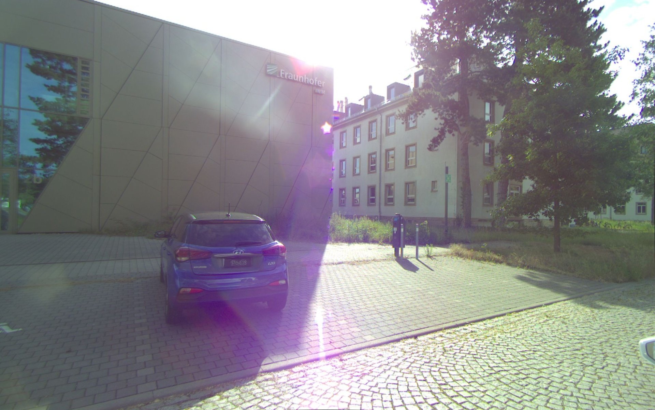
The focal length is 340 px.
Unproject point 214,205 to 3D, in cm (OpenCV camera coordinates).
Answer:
(-606, -10, 1761)

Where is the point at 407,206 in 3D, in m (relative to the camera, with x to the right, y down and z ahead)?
(7.35, -0.08, 32.01)

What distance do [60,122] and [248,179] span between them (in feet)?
87.6

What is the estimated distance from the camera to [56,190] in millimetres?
14254

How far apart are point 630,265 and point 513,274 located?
3.18 meters

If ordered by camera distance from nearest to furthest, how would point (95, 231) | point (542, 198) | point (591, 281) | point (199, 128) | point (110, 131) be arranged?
1. point (591, 281)
2. point (542, 198)
3. point (95, 231)
4. point (110, 131)
5. point (199, 128)

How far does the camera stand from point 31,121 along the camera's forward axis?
3108cm

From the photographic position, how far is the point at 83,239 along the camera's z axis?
11.8 meters

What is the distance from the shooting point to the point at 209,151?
17435mm

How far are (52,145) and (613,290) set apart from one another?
142ft

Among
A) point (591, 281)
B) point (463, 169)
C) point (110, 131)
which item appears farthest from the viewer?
point (463, 169)

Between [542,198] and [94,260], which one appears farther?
[542,198]

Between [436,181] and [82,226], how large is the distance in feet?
81.3

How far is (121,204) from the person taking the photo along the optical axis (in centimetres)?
1549

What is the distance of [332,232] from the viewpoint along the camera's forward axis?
604 inches

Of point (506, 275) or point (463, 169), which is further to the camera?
point (463, 169)

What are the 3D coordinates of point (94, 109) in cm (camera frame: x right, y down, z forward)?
(-1045, -419, 1491)

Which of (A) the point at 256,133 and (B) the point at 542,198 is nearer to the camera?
(B) the point at 542,198

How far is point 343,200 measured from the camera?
136 ft

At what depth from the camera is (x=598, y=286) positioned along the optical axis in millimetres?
7526

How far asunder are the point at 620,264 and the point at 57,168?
20108 millimetres

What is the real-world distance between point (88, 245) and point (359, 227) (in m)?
10.7

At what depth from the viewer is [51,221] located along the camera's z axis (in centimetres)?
1417
